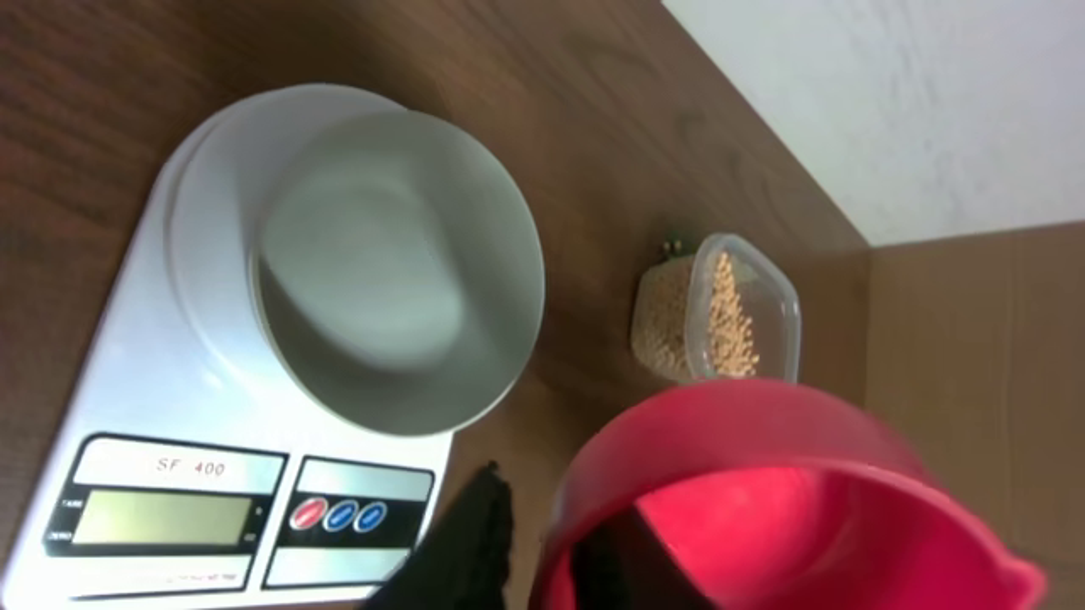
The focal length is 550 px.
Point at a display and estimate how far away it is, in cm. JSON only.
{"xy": [129, 517], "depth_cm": 18.9}
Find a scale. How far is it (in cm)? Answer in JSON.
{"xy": [224, 500], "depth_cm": 20.9}
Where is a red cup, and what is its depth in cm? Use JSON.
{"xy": [804, 519], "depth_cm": 11.3}
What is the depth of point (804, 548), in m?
0.116
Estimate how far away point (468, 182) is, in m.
0.232
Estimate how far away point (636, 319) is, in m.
0.416
